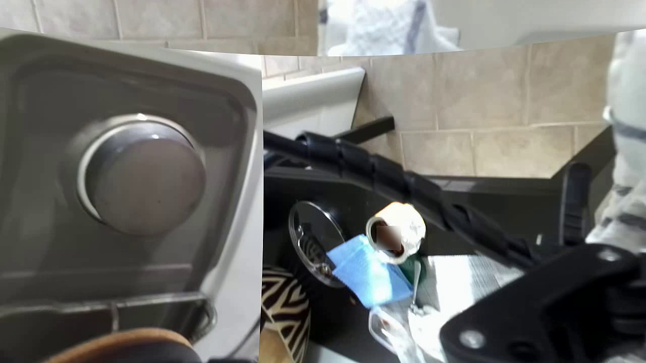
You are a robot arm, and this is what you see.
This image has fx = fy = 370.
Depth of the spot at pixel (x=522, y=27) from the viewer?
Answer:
280 mm
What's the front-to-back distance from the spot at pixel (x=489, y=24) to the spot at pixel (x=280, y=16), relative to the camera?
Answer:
841 mm
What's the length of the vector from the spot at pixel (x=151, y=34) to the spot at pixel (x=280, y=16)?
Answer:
443 mm
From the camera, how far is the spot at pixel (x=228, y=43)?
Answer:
1178 mm
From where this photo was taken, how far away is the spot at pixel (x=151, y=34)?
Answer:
1214 mm
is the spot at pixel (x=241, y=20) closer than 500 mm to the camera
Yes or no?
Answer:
no
